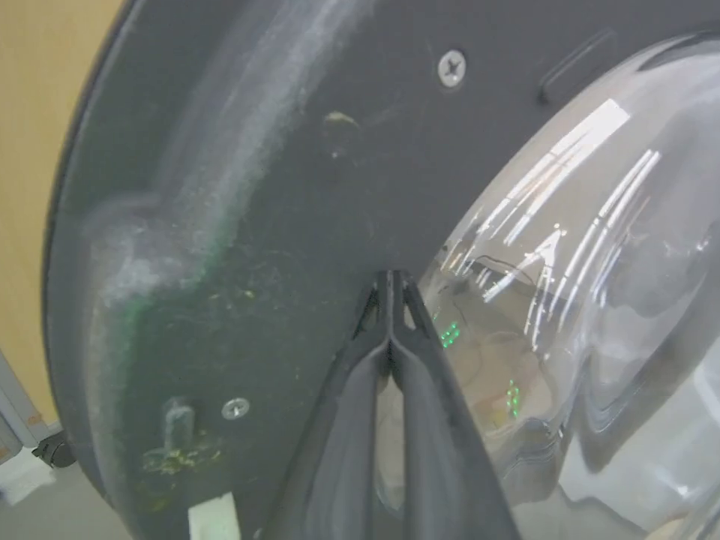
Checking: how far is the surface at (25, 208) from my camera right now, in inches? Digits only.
19.7

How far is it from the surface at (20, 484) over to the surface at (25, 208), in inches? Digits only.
21.7

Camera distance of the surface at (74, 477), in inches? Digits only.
29.1

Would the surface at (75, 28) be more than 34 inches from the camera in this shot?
No.

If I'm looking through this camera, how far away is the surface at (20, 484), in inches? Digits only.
27.7

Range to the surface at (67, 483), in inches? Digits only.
28.9

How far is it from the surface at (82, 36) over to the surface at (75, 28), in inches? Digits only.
0.4

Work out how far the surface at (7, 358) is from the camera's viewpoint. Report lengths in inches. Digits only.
23.0

